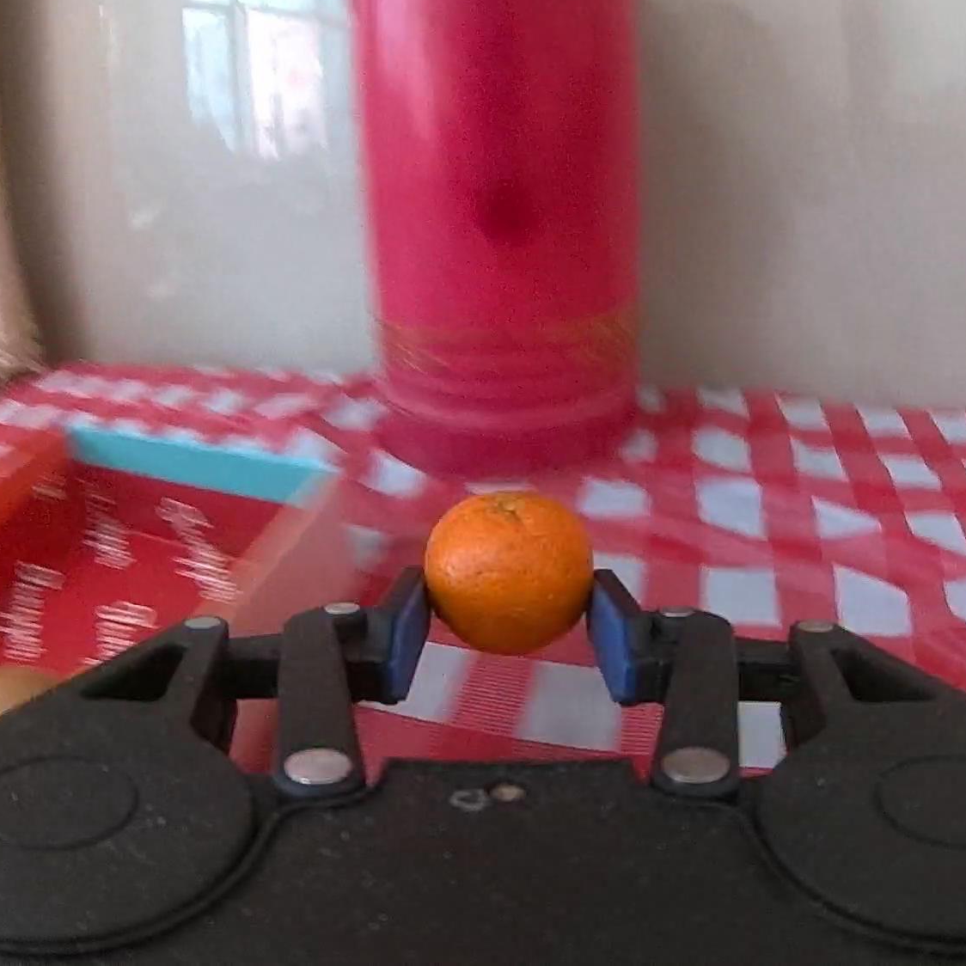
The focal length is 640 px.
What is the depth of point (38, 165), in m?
0.48
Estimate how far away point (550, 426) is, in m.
0.31
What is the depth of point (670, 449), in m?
0.33
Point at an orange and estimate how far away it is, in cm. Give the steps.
Position in the image: (508, 560)
Edges: (425, 573), (591, 573)
Apparent size = 591 - 425 = 166 px
Actual size: about 3.3 cm
Depth = focal length * actual size / apparent size = 640 * 3.3 / 166 = 12.7 cm
